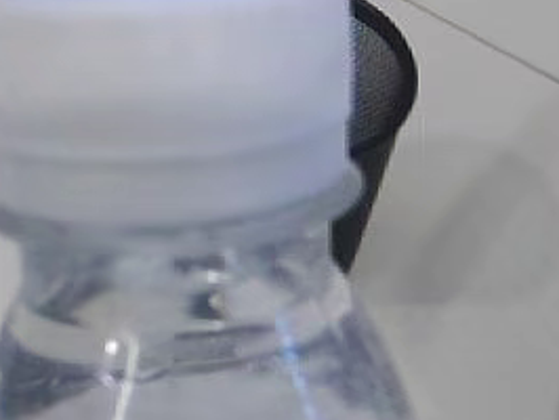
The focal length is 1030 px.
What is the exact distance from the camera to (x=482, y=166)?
18.83 inches

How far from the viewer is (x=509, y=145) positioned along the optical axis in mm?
487

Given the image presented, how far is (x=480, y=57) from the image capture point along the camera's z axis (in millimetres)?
518

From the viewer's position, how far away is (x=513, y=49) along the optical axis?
0.52 metres

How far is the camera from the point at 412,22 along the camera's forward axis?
1.733 feet

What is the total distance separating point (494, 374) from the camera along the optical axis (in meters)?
0.42

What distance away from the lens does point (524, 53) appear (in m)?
0.52

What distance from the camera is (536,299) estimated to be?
440 millimetres

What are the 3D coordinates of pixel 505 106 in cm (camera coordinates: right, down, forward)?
(10.7, -4.9, 50.2)

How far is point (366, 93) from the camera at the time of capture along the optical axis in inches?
15.26

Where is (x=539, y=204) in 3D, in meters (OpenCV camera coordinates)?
(0.115, -0.002, 0.470)

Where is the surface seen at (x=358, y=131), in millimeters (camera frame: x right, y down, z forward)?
(29, -29, 385)

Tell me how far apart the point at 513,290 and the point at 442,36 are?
14.7 cm
